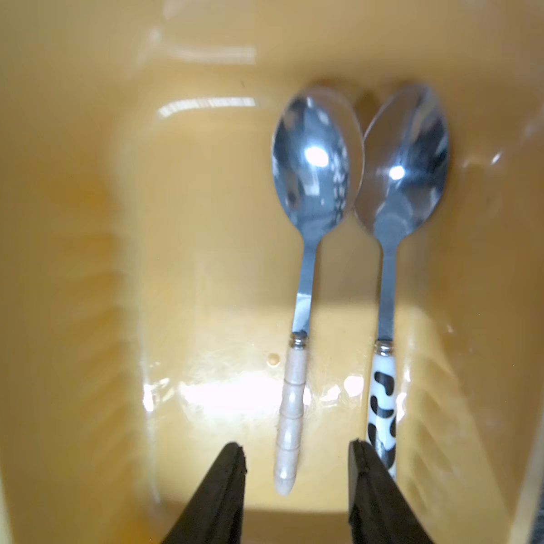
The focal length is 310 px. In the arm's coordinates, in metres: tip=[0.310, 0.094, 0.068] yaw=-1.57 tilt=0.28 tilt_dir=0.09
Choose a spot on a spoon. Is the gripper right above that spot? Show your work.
Spoon: pixel (317, 155)
Going straight down, the gripper lands at: (297, 376)
Error right in the image ≈ 0.006 m
Error up in the image ≈ 0.087 m
Image right, in the arm's axes = (cos(yaw), sin(yaw)) = (cos(-1.57), sin(-1.57)) = (0.001, -1.000)
Image up, in the arm's axes = (-sin(yaw), cos(yaw)) = (1.000, 0.001)
Move = error right · image right + error up · image up = 0.006 · (0.001, -1.000) + 0.087 · (1.000, 0.001) = (0.087, -0.006) m
New position = tip + move = (0.310, 0.094) + (0.087, -0.006) = (0.397, 0.088) m
Distance to move = √(0.087² + (-0.006)²) = 0.087 m
Lined up (within 0.02 m)? 0.087 ≥ 0.02, so no
